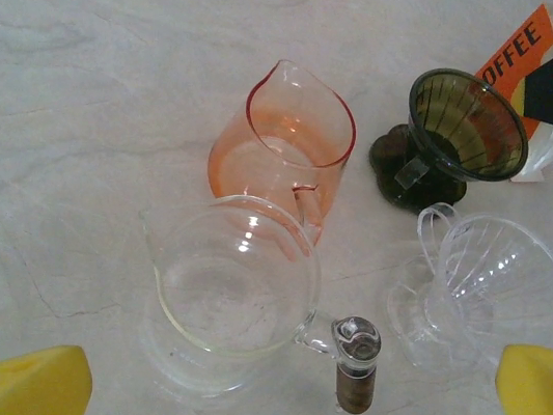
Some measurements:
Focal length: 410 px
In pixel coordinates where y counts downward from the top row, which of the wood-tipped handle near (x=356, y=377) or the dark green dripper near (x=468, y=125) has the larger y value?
the wood-tipped handle
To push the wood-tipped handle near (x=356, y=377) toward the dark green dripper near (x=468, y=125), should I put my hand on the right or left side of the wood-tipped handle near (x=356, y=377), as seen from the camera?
left
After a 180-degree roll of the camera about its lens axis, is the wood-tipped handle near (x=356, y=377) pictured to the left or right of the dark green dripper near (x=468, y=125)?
right
